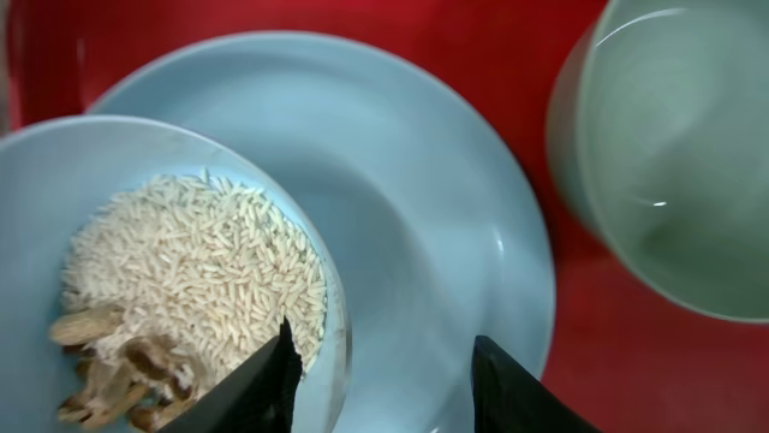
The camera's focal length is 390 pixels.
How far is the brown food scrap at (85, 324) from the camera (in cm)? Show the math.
Real size ≈ 1.1 cm
Edges: (83, 312), (90, 341)
Apparent size = √((90 − 83)² + (341 − 312)²) = 30 px
Distance from the camera = focal length × real size ÷ apparent size = 390 × 1.1 ÷ 30 = 14.3 cm
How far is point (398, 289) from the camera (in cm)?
15.9
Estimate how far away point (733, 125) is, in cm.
15.4
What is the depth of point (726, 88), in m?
0.152
